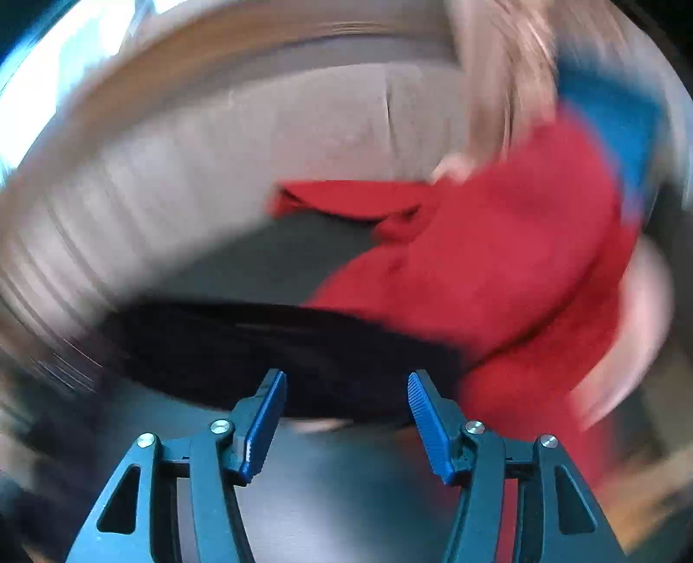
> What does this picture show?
It is a blurry view past two blue gripper fingers toward a red cloth and a black item, with a dark grey surface behind them.
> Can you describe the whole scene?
Two blue gripper fingers with ridged pads reach in from the bottom of a motion-blurred photo. Beyond them are a black item that looks like fabric and a large piece of red cloth, over a dark grey surface. A pale beige area curves across the upper left, with a bright spot in the corner, and there is something blue at the upper right.
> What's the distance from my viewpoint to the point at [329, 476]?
174 mm
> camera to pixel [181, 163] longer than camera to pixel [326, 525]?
yes
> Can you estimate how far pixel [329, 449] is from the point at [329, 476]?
23 mm
